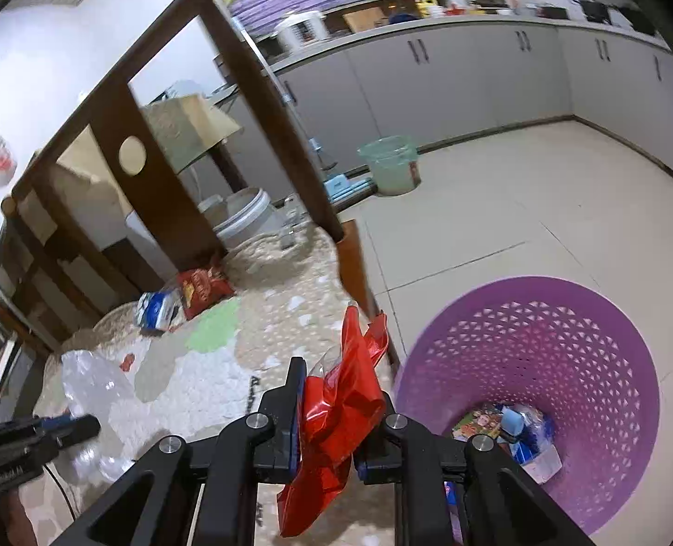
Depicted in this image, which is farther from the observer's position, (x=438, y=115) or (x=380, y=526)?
(x=438, y=115)

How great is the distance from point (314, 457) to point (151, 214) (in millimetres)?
361

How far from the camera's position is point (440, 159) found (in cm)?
135.7

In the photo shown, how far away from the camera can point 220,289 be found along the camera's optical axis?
0.331m

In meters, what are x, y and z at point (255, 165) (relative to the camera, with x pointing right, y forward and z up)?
(-0.433, 1.440, 0.597)

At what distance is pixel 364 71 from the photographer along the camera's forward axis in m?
1.172

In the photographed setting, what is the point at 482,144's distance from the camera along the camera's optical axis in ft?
4.409

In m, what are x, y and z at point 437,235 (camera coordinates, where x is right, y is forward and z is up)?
(0.350, 0.939, 0.132)

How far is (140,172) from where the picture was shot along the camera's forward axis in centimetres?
27.9

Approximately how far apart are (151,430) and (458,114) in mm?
1794

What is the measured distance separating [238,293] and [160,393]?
0.507 ft

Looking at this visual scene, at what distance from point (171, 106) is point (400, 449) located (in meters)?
0.966

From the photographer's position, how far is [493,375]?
0.274 metres

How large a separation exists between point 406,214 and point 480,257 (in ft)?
1.270

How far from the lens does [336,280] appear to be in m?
0.254

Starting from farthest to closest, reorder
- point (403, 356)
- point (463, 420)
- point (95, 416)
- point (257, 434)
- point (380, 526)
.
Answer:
point (403, 356) → point (463, 420) → point (95, 416) → point (380, 526) → point (257, 434)

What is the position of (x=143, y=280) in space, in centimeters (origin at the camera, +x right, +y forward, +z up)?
(-35.3, 43.5, -0.8)

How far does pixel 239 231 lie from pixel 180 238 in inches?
21.94

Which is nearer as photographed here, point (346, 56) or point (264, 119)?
point (264, 119)

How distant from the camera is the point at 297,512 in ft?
0.230

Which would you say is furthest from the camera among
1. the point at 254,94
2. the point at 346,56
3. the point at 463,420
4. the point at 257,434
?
the point at 346,56

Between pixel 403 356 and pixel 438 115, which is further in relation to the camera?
pixel 438 115

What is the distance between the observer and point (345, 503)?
0.374ft
